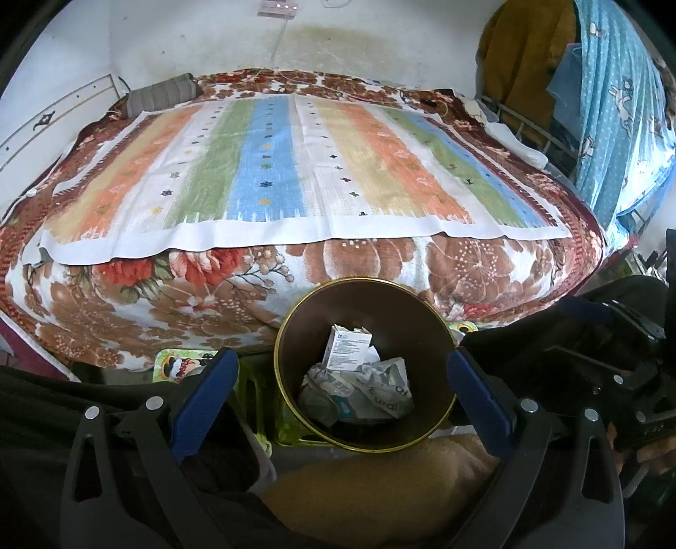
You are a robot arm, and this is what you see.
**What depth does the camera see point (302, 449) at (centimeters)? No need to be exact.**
64

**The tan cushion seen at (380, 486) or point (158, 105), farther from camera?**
point (158, 105)

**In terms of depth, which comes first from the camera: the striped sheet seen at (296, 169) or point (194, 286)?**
point (194, 286)

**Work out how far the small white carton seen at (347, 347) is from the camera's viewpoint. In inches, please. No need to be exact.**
18

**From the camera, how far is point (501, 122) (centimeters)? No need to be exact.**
106

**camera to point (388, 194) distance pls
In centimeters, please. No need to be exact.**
45

